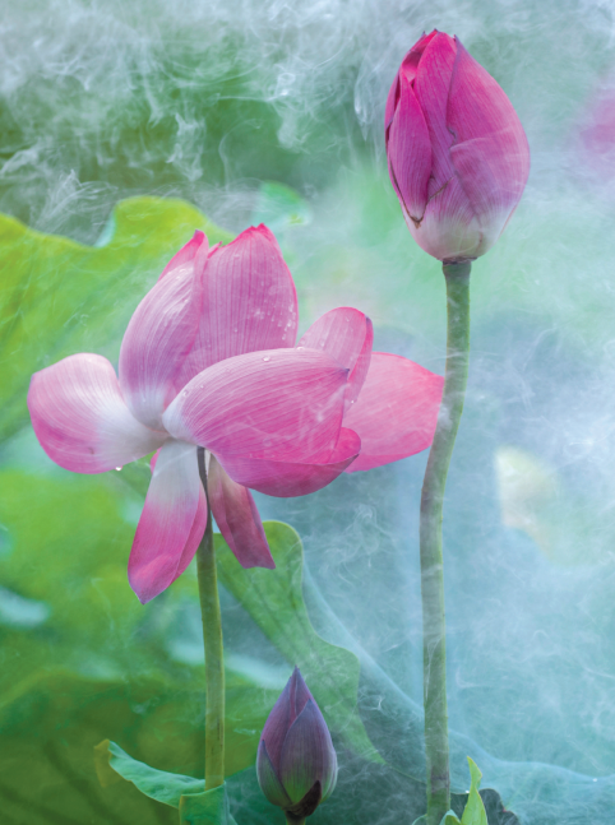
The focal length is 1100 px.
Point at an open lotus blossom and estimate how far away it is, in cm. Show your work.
Position in the image: (231, 402)
Edge pixels: (44, 444), (442, 379)
Span in the image = sqrt((442 - 44)^2 + (444 - 379)^2) = 403 px
True span ≈ 19.9 cm
Depth = focal length * true span / span in the image = 1100 * 19.9 / 403 = 54.3 cm
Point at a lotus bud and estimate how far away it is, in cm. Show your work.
Position in the image: (453, 151)
Edge pixels: (435, 31), (468, 258)
Span in the image = sqrt((468 - 435)^2 + (258 - 31)^2) = 229 px
True span ≈ 11.1 cm
Depth = focal length * true span / span in the image = 1100 * 11.1 / 229 = 53.3 cm
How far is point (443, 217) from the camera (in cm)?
53.6
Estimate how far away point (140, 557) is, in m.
0.542
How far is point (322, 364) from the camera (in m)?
0.507
